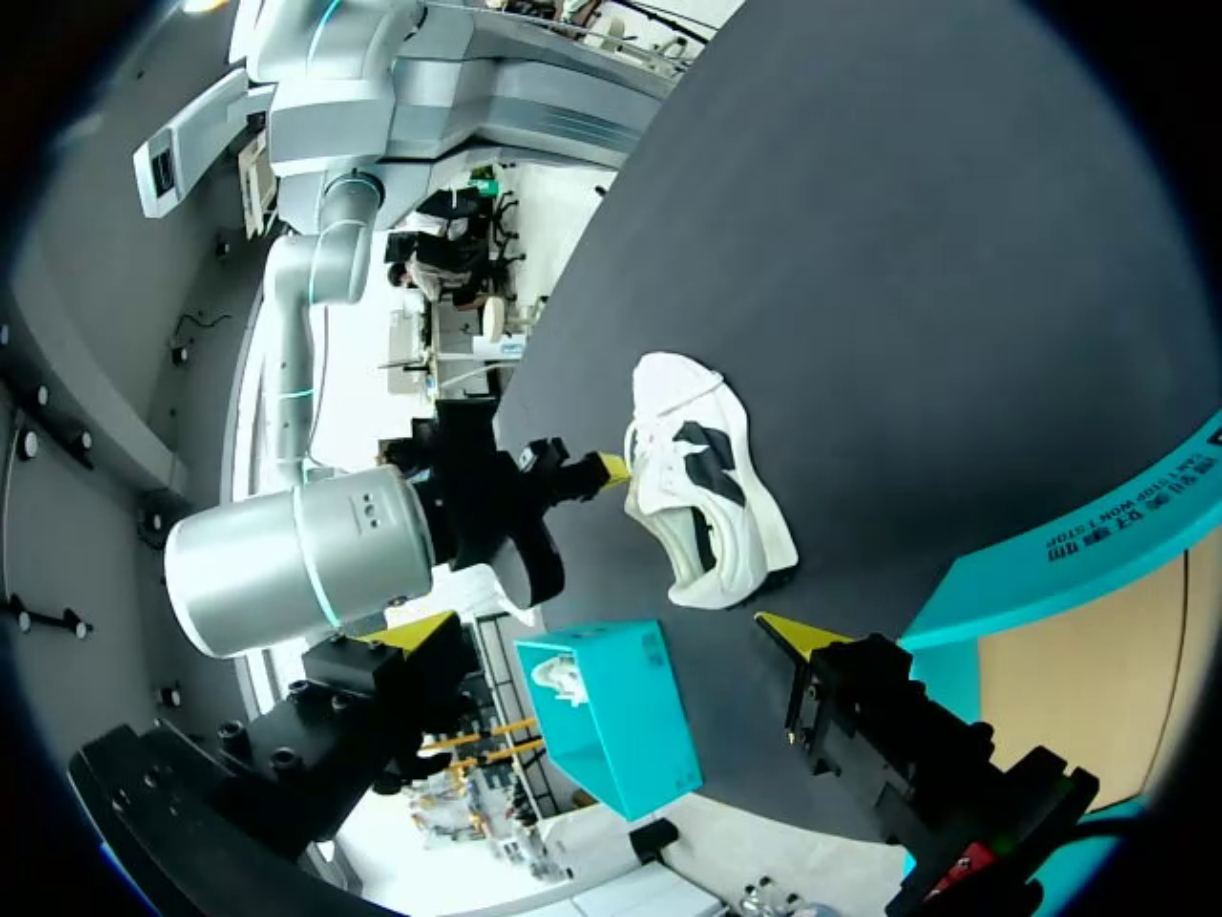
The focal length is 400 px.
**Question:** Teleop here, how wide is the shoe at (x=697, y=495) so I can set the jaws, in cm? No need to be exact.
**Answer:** Close to 13 centimeters.

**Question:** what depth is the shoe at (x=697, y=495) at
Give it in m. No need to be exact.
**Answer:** It's roughly 0.35 meters from the lens.

